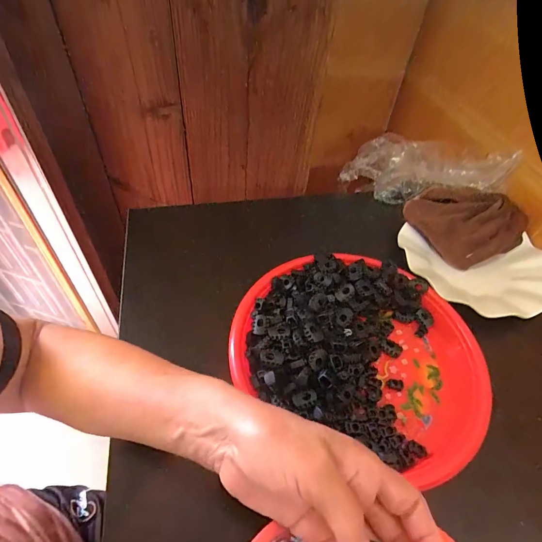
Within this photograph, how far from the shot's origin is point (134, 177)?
46.1cm

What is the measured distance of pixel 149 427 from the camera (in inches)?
9.64

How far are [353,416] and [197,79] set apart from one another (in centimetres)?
29.1

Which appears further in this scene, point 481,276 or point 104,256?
point 104,256

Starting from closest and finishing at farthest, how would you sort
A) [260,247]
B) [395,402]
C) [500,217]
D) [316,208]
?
[395,402] < [500,217] < [316,208] < [260,247]

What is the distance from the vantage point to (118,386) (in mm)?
269

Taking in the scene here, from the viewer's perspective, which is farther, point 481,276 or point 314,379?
point 481,276

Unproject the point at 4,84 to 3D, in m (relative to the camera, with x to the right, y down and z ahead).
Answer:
(-0.295, -0.207, 0.382)

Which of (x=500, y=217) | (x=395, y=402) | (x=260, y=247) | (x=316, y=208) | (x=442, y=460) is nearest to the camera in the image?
(x=442, y=460)

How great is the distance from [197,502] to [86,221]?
0.464 m

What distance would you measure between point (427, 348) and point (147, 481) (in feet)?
1.246

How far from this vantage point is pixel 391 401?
324 millimetres

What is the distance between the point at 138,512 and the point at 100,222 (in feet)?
1.412

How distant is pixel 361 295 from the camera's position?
14.58 inches

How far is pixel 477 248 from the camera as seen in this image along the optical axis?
43.7cm

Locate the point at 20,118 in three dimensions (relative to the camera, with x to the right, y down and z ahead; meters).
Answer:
(-0.303, -0.185, 0.418)

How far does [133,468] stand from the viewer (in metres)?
0.440

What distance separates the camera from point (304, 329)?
0.339 metres

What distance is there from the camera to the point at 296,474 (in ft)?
0.613

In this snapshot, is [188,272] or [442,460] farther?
[188,272]

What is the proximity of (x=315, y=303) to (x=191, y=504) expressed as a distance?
31.6 centimetres

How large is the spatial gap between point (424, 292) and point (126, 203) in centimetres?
43.8

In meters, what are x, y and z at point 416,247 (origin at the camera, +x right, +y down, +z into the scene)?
(0.191, -0.032, 0.454)
